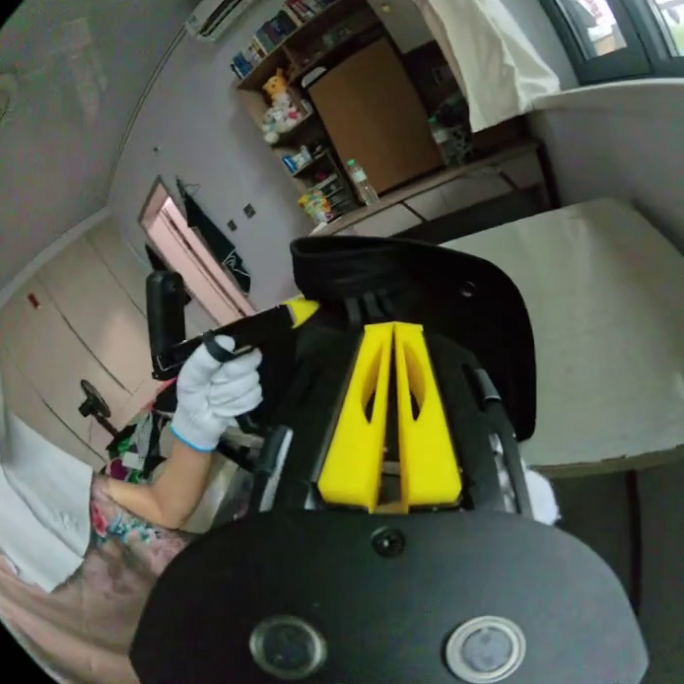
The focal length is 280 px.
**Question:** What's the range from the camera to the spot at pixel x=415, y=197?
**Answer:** 1.26m

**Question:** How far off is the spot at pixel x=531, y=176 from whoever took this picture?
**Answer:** 0.93m

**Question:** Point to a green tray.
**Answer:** Not in the image

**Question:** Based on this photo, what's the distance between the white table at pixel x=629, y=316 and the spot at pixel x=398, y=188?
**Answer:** 1.47m

